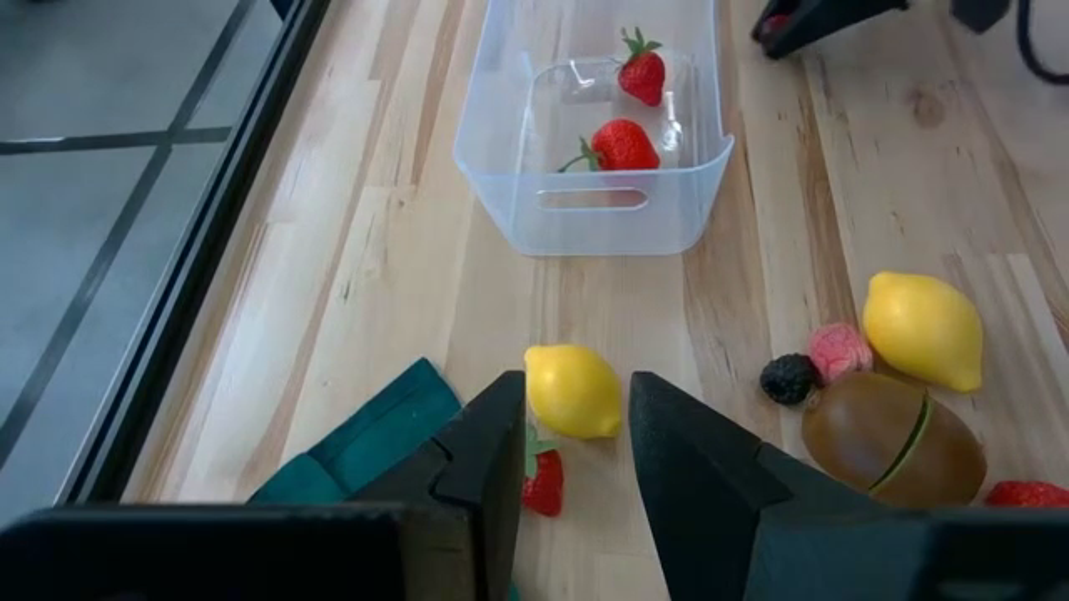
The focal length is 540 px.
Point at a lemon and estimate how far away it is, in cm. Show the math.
Pixel: (573, 383)
Edges: (571, 346), (575, 436)
Apparent size = √((575 − 571)² + (436 − 346)²) = 90 px
Real size ≈ 4.4 cm
Depth = focal length × real size ÷ apparent size = 540 × 4.4 ÷ 90 = 26.4 cm
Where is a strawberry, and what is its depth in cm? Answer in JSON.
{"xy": [640, 77], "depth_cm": 36.5}
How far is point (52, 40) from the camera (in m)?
2.413
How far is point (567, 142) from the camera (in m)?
0.377
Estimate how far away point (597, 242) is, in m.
0.323
